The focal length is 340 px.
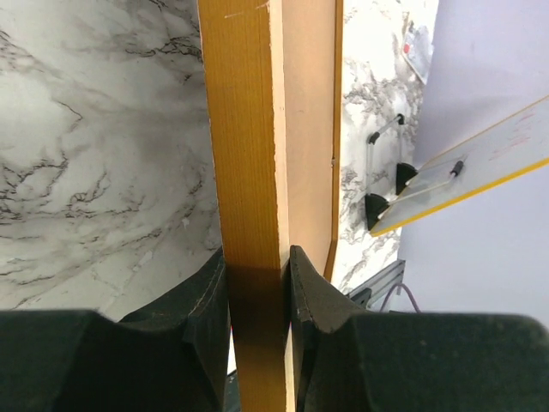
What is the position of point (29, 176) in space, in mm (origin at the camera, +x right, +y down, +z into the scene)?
(-134, -18, 180)

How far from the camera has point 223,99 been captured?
99 mm

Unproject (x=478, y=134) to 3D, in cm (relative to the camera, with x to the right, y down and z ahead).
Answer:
(41.7, -15.7, 69.2)

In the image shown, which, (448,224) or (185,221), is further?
(448,224)

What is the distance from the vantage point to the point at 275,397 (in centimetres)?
13.5

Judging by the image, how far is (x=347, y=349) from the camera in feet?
0.131

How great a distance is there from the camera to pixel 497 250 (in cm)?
70.4

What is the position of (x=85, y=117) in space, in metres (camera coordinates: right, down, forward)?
(-0.113, -0.055, 0.196)

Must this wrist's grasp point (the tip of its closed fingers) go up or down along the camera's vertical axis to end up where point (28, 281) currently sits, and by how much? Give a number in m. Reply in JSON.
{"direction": "down", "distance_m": 0.022}

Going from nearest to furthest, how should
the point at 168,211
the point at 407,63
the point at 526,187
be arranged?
the point at 168,211, the point at 407,63, the point at 526,187

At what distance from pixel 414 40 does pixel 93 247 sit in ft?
2.100

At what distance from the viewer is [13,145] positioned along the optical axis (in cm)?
17.2

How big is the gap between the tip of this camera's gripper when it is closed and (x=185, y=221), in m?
0.140

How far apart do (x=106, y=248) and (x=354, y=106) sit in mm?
377

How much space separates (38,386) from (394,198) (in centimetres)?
71.4

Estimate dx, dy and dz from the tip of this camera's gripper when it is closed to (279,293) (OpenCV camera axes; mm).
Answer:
(7, 10, -32)

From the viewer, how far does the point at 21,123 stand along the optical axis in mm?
173

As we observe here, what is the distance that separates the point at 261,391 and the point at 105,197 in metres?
0.154

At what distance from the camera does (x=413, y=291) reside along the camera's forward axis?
82.1cm

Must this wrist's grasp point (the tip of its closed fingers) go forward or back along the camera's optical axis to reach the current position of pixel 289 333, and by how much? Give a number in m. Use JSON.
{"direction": "back", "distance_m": 0.020}

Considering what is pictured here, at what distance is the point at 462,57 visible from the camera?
2.296 ft

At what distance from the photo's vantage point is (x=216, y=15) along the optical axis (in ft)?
0.298

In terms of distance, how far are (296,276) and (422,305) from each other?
81.8 centimetres

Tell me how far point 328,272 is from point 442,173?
12.32 inches

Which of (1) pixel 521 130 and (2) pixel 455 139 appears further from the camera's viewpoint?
(2) pixel 455 139

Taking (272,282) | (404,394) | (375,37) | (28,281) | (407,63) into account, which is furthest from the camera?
(407,63)
